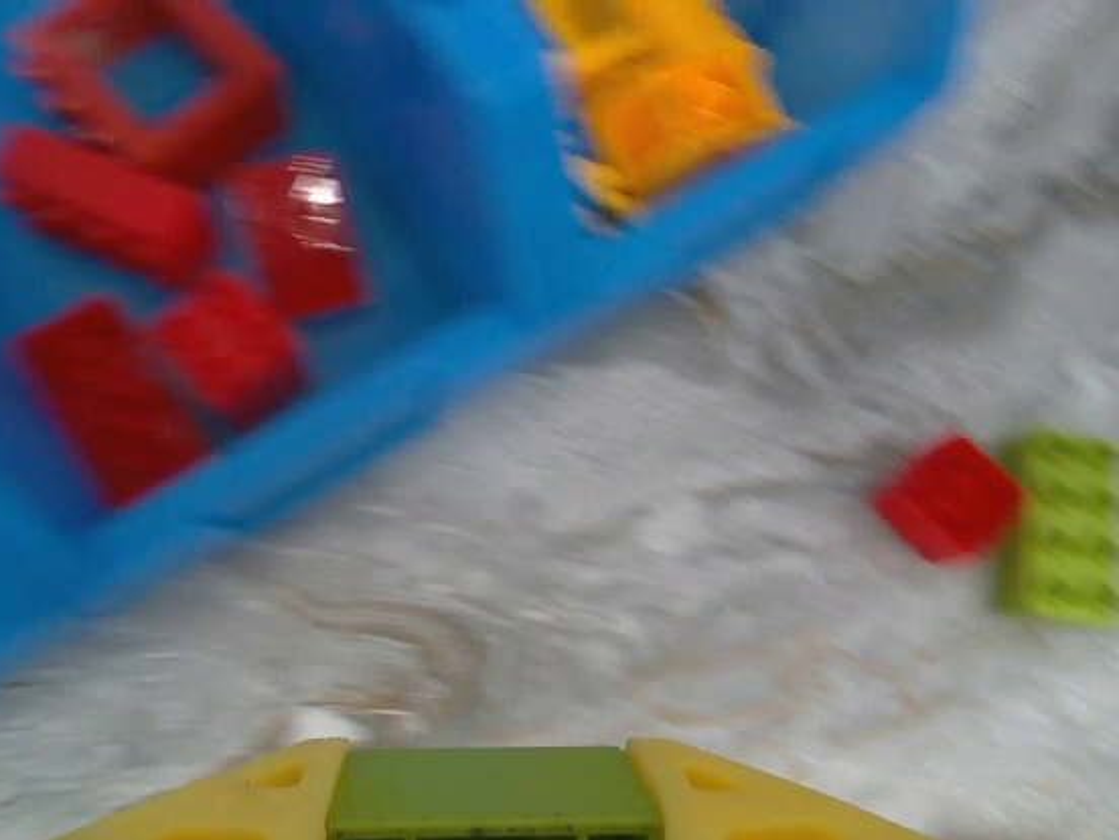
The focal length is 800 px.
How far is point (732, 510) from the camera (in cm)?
27.2
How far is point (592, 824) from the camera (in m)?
0.072
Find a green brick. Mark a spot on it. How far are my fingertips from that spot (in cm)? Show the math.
Where the fingertips would meet: pixel (491, 787), depth ≈ 9.3 cm
Green brick: pixel (1059, 569), depth ≈ 25.5 cm
Forward = object depth − fingertip depth = 25.5 − 9.3 = 16.2 cm
Right of the fingertips ≈ 18.6 cm
Down from the fingertips ≈ -0.9 cm
Straight-line distance = √(forward² + right² + down²) = √(16.2² + 18.6² + (-0.9)²) = 24.7 cm
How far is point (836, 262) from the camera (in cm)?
29.5
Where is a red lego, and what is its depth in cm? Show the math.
Location: (953, 502)
Edges: (912, 461), (995, 544)
Size in pixels = √((995 − 912)² + (544 − 461)²) = 117 px
Actual size ≈ 3.7 cm
Distance = focal length × actual size / size in pixels = 800 × 3.7 / 117 = 25.3 cm
